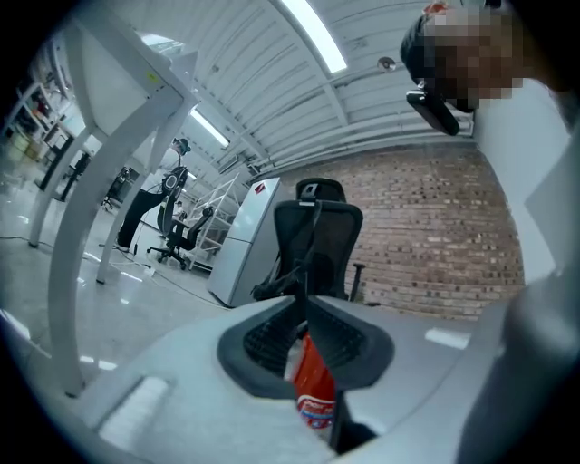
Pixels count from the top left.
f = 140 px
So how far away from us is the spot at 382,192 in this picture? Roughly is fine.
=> 1.32 metres
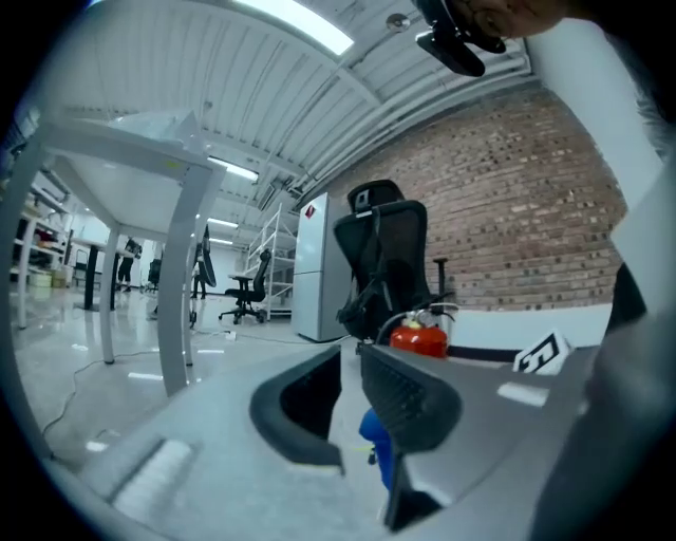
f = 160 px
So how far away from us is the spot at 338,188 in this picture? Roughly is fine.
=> 2.35 metres
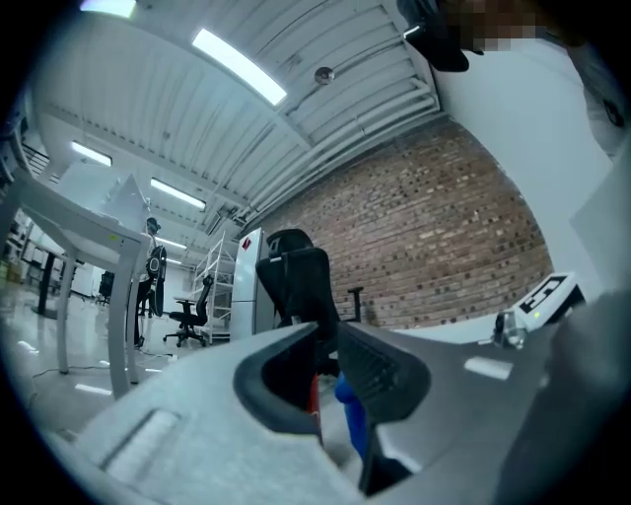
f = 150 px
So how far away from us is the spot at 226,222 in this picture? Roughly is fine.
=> 3.05 metres
